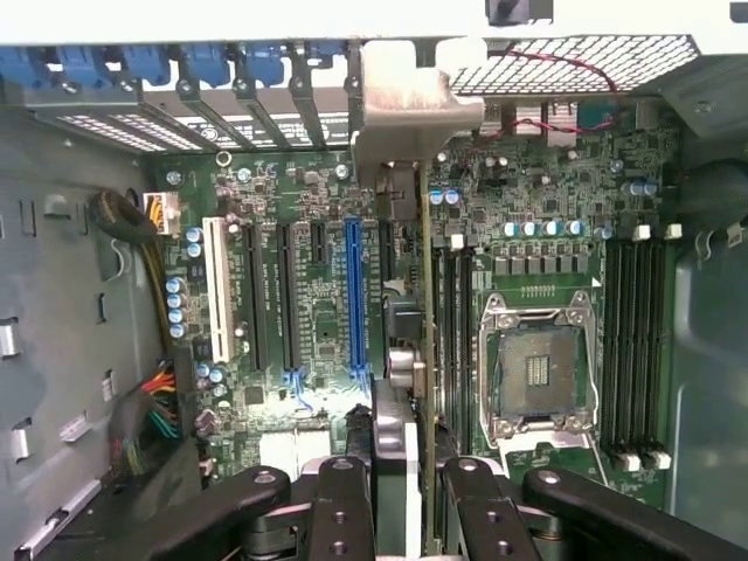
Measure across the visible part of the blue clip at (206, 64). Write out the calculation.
Real size ~ 1.4 cm
Edges: (185, 66), (227, 64)
Size in pixels = sqrt((227 - 185)**2 + (66 - 64)**2) = 42 px
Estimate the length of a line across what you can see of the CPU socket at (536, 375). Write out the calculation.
Real size ~ 7.9 cm
Edges: (534, 307), (539, 429)
Size in pixels = sqrt((539 - 534)**2 + (429 - 307)**2) = 122 px
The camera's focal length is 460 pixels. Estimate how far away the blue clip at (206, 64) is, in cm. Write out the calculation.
Depth = focal length * real size / size in pixels = 460 * 1.4 / 42 = 15.3 cm
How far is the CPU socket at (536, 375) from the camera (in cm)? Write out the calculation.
Depth = focal length * real size / size in pixels = 460 * 7.9 / 122 = 29.8 cm
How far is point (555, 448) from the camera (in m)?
0.297
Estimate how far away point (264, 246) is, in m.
0.279
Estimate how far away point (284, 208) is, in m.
0.278
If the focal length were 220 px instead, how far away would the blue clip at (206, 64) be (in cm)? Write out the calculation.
Depth = focal length * real size / size in pixels = 220 * 1.4 / 42 = 7.3 cm
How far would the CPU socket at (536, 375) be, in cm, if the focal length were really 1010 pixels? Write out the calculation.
Depth = focal length * real size / size in pixels = 1010 * 7.9 / 122 = 65.4 cm
